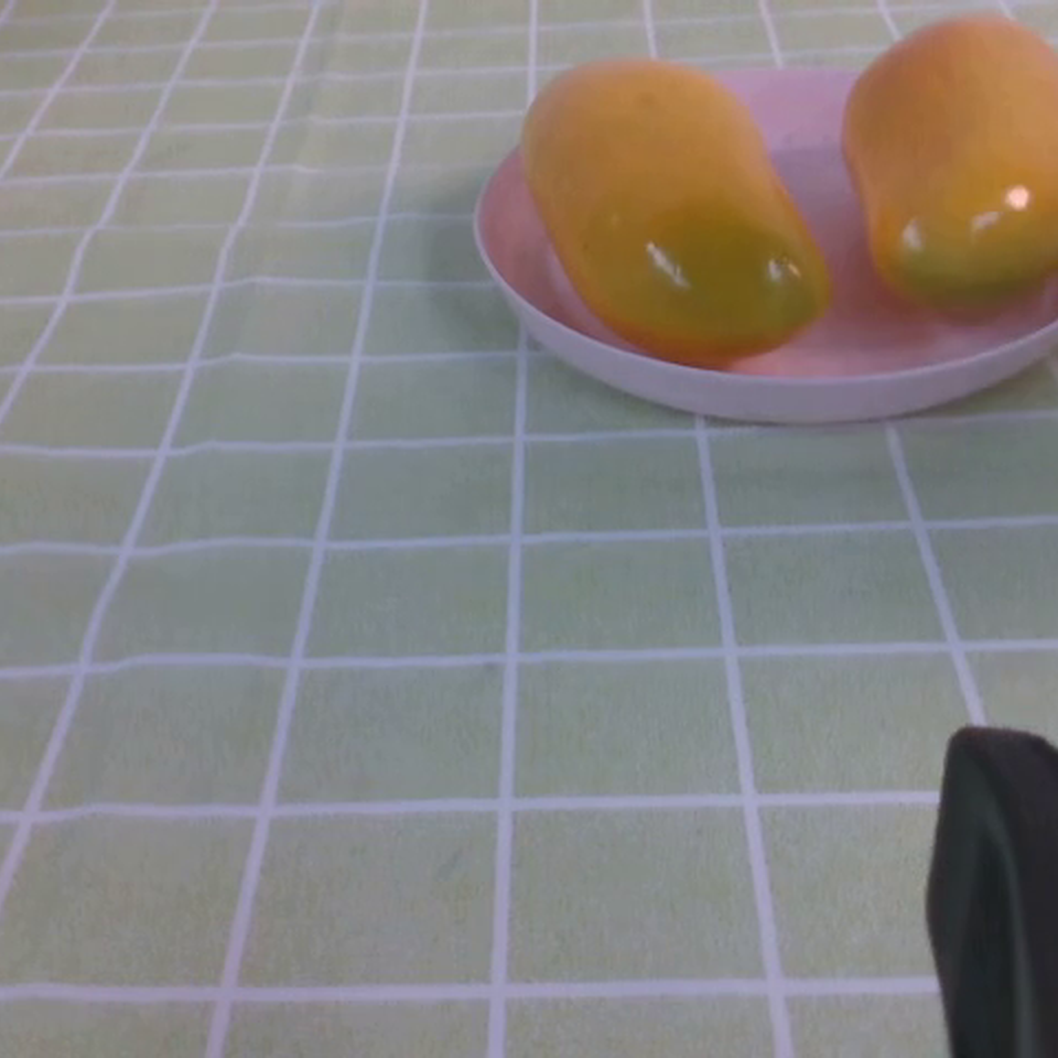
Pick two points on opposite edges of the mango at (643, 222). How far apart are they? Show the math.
Actual size ≈ 6.2 cm
Opposite edges: (561, 264), (770, 159)
Size in the image = √((770 - 561)² + (264 - 159)²) = 234 px
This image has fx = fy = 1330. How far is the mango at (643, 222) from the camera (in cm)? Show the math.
Distance = focal length · actual size / size in the image = 1330 · 6.2 / 234 = 35.2 cm
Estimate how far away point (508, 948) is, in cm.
24.1
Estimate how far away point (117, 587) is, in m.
0.32
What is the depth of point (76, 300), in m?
0.42
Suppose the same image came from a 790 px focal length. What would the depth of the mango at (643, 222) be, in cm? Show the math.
Distance = focal length · actual size / size in the image = 790 · 6.2 / 234 = 20.9 cm
